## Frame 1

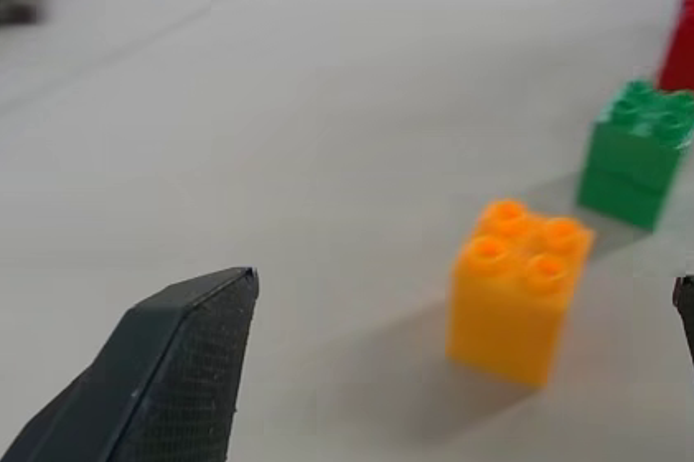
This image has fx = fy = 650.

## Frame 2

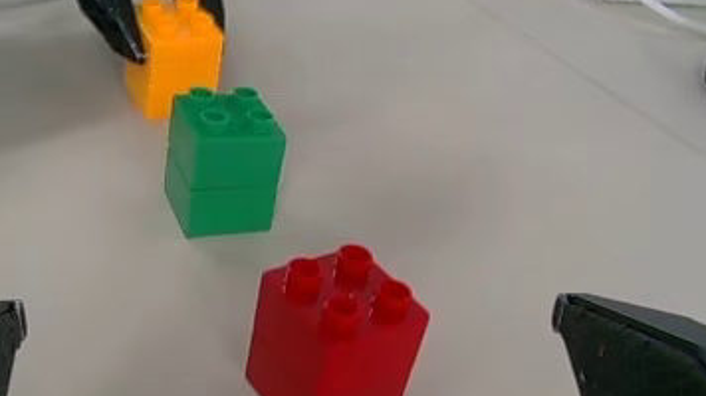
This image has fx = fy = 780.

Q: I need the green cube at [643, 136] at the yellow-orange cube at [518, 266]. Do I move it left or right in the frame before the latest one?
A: Left.
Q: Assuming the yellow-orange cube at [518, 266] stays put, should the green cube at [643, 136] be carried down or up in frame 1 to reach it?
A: Down.
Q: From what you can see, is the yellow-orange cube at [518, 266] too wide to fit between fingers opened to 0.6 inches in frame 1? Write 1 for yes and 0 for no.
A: 1
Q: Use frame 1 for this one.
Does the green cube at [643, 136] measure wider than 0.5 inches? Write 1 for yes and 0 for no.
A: 1
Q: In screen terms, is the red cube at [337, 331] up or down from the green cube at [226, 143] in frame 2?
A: Down.
